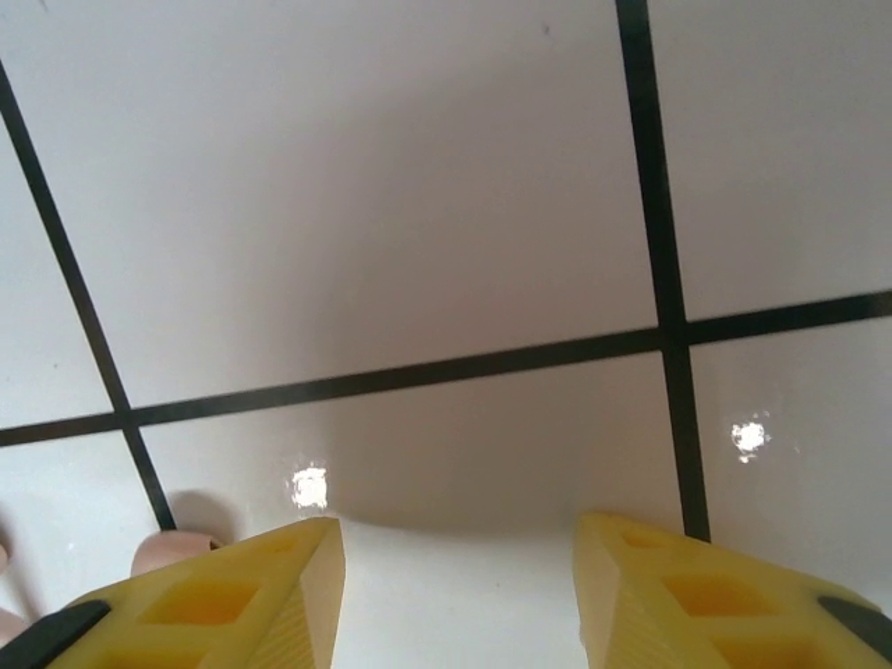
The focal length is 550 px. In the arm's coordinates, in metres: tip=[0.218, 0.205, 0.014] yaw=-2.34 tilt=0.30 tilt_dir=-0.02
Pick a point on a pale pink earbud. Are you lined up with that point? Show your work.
Pale pink earbud: pixel (179, 548)
Going straight down, the gripper lands at: (463, 525)
Gap right in the image ≈ -0.052 m
Gap up in the image ≈ -0.005 m
Image right, in the arm's axes = (cos(yaw), sin(yaw)) = (cos(-2.34), sin(-2.34)) = (-0.696, -0.718)
Image up, in the arm's axes = (-sin(yaw), cos(yaw)) = (0.718, -0.696)
Move = gap right × image right + gap up × image up = -0.052 × (-0.696, -0.718) + (-0.005) × (0.718, -0.696) = (0.033, 0.041) m
Goal = tip + move = (0.218, 0.205) + (0.033, 0.041) = (0.251, 0.246) m
Distance to move = √(0.033² + 0.041²) = 0.053 m
Lined up (within 0.02 m)? 0.053 ≥ 0.02, so no
